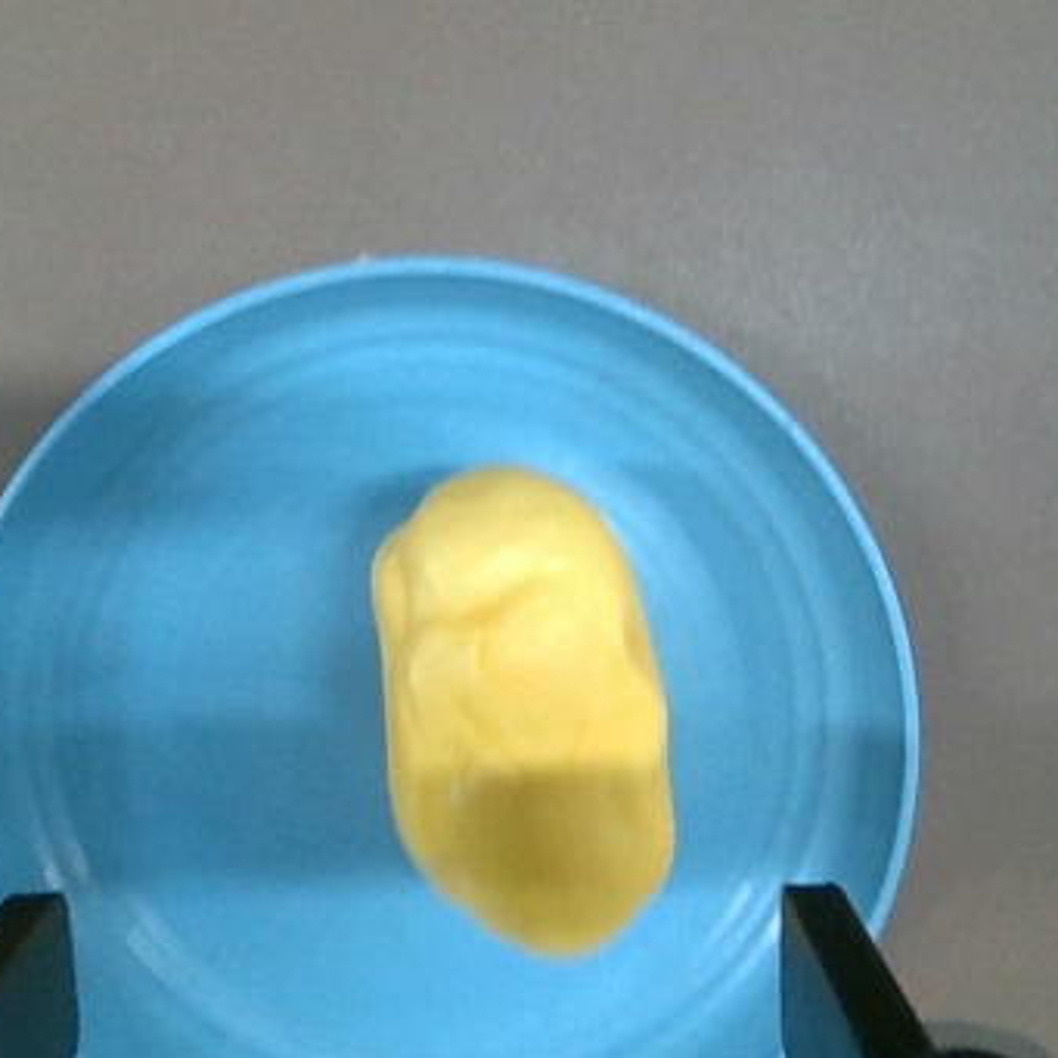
Measured across, the lumpy yellow-orange potato at x=525, y=705 comes to 5.1 cm.
The object referred to as the lumpy yellow-orange potato at x=525, y=705 is roughly 9.0 cm long.
The estimated depth of the flat blue plate at x=159, y=659 from the camera is 25.5 cm.
